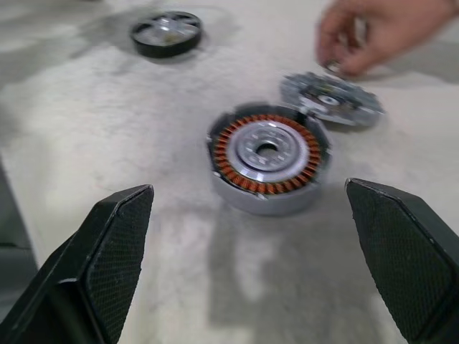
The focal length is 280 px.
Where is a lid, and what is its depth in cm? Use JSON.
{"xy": [332, 98], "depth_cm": 23.8}
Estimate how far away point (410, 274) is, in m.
0.069
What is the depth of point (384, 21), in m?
0.238
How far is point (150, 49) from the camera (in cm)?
32.1
